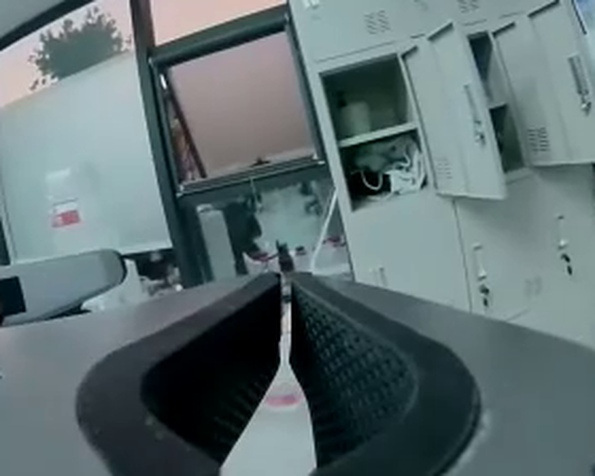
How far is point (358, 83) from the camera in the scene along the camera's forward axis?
1167 mm

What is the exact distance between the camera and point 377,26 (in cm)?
76.4

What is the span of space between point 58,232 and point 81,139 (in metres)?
0.876

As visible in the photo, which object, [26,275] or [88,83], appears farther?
[88,83]

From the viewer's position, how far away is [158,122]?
159.7 centimetres

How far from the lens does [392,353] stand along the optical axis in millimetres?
77

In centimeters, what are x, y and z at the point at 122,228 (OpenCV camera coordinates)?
(-105.7, -0.7, 186.2)

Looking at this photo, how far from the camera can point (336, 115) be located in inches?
37.19

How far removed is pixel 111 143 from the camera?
67.70 inches

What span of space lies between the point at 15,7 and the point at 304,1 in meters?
2.255

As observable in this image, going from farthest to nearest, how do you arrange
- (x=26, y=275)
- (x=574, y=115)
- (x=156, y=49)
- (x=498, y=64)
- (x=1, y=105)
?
(x=1, y=105), (x=156, y=49), (x=498, y=64), (x=574, y=115), (x=26, y=275)

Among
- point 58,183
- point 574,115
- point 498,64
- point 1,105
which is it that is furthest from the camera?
point 1,105

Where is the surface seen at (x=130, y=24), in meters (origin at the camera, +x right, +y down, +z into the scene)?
(-1.049, -1.233, 1.521)

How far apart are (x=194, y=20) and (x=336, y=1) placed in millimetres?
1184

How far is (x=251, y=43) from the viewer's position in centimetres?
149.6

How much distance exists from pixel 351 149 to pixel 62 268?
3.447 ft

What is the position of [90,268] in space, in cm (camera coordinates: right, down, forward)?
(-12.2, 2.5, 18.1)

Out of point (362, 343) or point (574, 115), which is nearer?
point (362, 343)

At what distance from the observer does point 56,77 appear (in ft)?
5.586

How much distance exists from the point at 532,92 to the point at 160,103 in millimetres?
1708

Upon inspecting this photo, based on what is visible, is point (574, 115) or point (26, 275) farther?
point (574, 115)

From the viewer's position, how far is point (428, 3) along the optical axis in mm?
722

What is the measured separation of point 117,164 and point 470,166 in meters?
1.831
